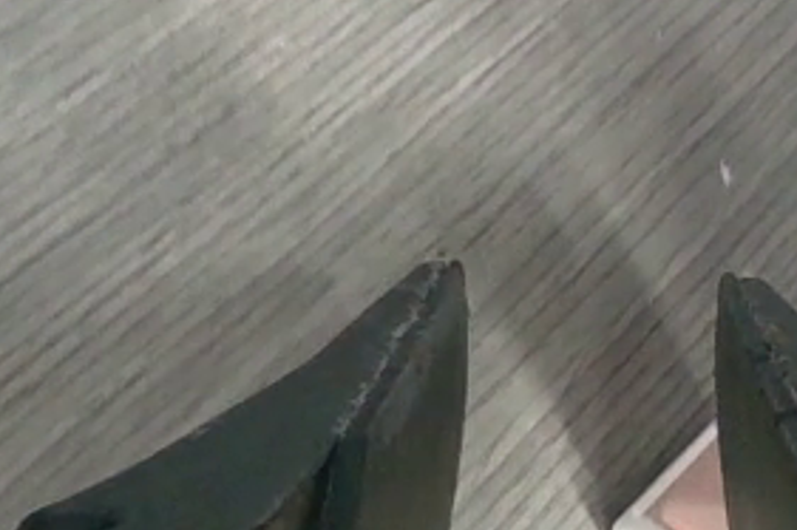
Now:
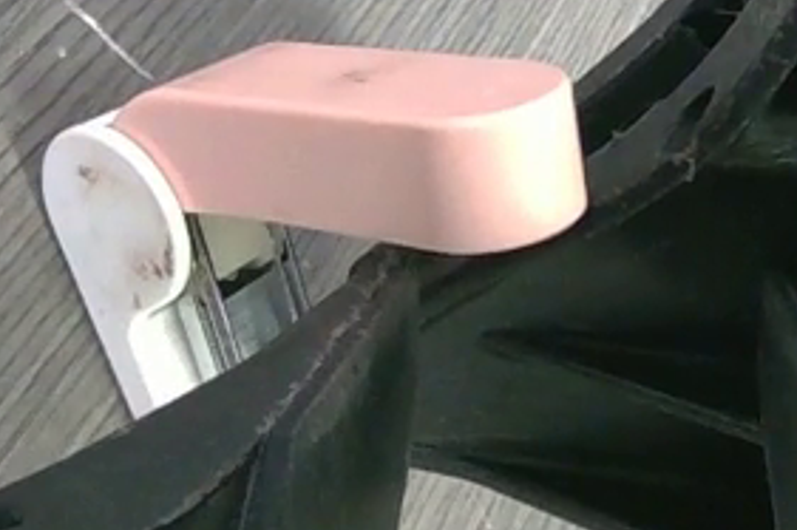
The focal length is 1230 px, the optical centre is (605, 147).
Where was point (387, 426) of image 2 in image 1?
on the gripper
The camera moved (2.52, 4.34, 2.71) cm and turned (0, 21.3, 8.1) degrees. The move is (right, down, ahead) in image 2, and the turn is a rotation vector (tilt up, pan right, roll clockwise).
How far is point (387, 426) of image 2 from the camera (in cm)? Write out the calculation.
In image 1: it moves with the camera, so can't triangulate
Depth ≈ 12.4 cm
